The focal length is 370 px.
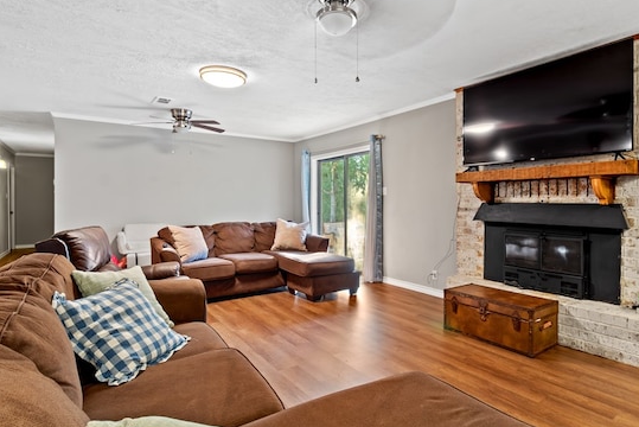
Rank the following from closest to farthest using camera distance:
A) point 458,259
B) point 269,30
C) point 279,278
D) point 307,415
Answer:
point 307,415 < point 269,30 < point 458,259 < point 279,278

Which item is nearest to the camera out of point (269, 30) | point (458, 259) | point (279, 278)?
point (269, 30)

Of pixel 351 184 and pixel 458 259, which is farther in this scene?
pixel 351 184

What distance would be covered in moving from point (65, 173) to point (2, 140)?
11.8ft

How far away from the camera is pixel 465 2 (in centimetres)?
230

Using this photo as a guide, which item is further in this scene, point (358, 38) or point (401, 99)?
point (401, 99)

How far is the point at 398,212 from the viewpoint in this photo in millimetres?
5045

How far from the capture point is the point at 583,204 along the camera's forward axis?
3089mm

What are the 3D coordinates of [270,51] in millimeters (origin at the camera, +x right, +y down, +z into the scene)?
(-402, -1345, 3052)

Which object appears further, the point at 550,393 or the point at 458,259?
the point at 458,259

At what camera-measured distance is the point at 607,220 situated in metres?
2.91

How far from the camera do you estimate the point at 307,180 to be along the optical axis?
6.71m

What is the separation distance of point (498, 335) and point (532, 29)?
2356mm

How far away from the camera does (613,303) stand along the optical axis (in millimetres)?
2902

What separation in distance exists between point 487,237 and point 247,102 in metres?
3.22

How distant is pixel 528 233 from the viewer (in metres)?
3.47

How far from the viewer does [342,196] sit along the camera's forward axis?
6.33m

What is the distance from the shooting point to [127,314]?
66.2 inches

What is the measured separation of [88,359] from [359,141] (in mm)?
4804

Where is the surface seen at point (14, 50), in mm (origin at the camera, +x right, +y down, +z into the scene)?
(-2473, -1326, 3028)

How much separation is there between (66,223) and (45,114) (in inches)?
60.5

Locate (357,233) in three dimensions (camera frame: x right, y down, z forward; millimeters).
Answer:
(623, 317, 6030)

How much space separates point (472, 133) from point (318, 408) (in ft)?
10.9
